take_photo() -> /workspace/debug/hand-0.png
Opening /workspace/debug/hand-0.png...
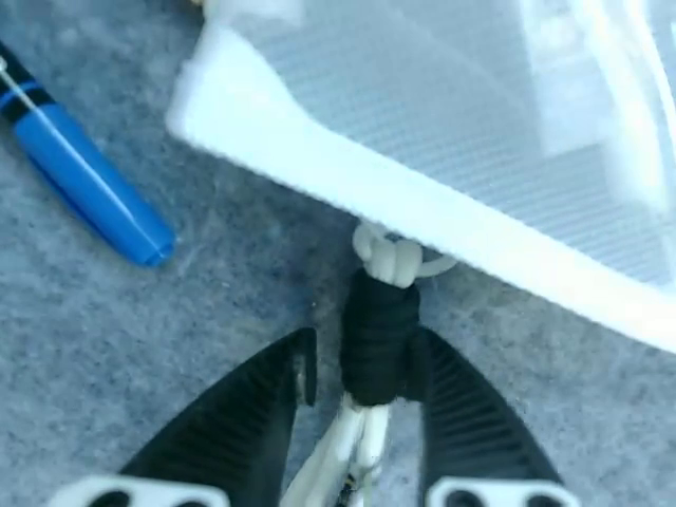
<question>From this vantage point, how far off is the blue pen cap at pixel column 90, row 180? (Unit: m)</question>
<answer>0.104 m</answer>
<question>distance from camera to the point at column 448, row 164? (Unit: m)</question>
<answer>0.110 m</answer>
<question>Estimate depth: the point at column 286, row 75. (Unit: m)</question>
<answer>0.104 m</answer>
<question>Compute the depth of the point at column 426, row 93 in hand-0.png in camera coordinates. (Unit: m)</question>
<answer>0.106 m</answer>
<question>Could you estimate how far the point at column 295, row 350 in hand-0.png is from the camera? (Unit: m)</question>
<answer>0.114 m</answer>
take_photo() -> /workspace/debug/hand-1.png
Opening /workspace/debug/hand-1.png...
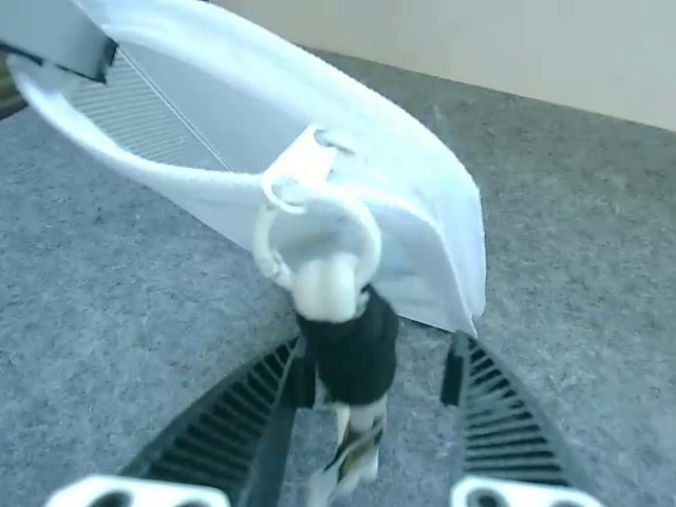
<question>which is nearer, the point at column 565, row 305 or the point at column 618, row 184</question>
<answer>the point at column 565, row 305</answer>
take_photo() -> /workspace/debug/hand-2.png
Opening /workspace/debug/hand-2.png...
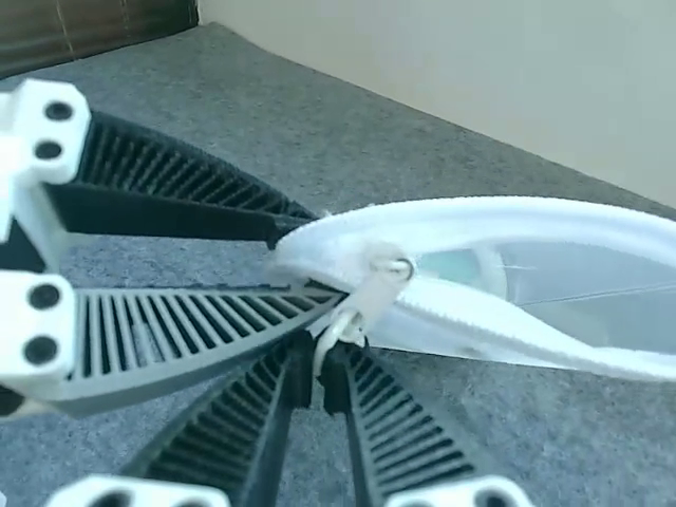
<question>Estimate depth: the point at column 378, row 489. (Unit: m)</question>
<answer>0.079 m</answer>
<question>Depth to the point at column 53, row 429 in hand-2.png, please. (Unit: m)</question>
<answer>0.255 m</answer>
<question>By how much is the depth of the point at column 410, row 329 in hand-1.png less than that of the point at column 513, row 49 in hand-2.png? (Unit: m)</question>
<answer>0.196 m</answer>
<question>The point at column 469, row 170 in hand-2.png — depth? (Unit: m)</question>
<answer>0.467 m</answer>
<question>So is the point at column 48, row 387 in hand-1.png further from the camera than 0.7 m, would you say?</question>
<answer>no</answer>
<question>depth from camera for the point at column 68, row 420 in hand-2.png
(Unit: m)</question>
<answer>0.259 m</answer>
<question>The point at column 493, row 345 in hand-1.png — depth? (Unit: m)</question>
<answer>0.259 m</answer>
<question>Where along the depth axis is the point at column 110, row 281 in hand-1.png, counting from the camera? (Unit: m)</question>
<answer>0.329 m</answer>
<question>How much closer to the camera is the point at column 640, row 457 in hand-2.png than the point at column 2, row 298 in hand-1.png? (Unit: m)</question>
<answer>0.068 m</answer>
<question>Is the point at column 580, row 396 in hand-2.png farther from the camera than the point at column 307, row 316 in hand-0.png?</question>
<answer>yes</answer>
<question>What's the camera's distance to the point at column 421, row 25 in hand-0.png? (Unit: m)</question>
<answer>0.102 m</answer>
